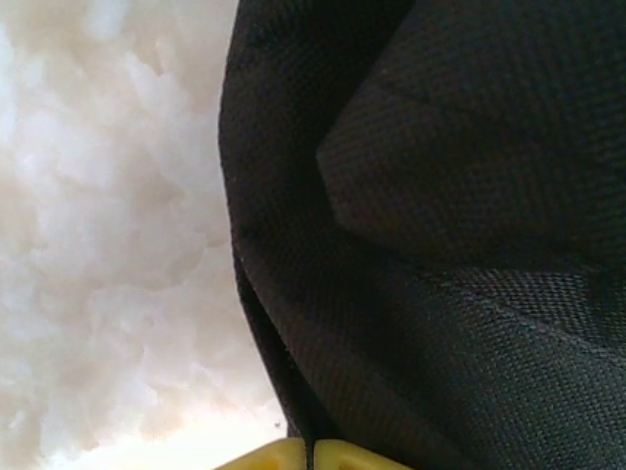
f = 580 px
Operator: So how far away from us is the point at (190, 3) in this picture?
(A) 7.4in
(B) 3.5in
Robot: (A) 7.4in
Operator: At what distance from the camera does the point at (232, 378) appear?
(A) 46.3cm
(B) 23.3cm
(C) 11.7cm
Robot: (B) 23.3cm
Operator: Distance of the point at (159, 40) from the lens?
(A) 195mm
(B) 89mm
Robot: (A) 195mm
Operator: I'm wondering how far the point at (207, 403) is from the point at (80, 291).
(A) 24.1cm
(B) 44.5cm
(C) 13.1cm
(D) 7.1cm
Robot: (D) 7.1cm
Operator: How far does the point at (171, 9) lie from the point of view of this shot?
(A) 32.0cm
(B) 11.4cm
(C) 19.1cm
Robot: (C) 19.1cm
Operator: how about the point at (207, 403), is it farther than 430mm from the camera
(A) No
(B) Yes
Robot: (A) No
